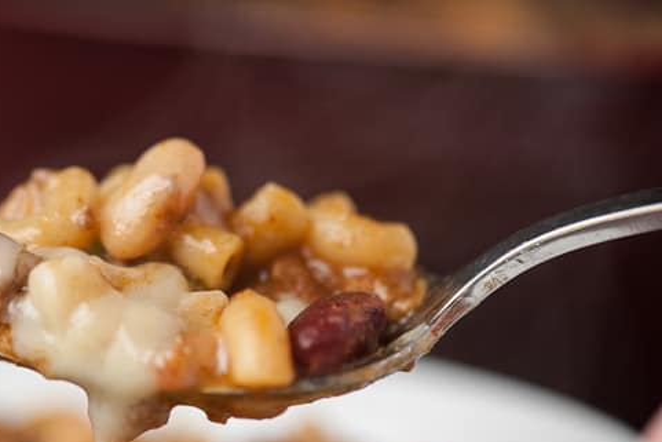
1. Quick one: depth of the kidney bean @ <336, 331>?
[A] 44.5 cm
[B] 25.1 cm
B
2. Quick one: depth of pixel <169, 329>?
[A] 13.6 cm
[B] 24.9 cm
B
3. Quick one: depth of pixel <247, 351>?
[A] 24.6 cm
[B] 16.3 cm
A
4. Quick one: depth of pixel <399, 347>?
[A] 26.4 cm
[B] 45.4 cm
A
5. Quick one: depth of pixel <589, 223>?
[A] 15.0 cm
[B] 26.0 cm
[C] 45.0 cm
[D] 8.7 cm
B
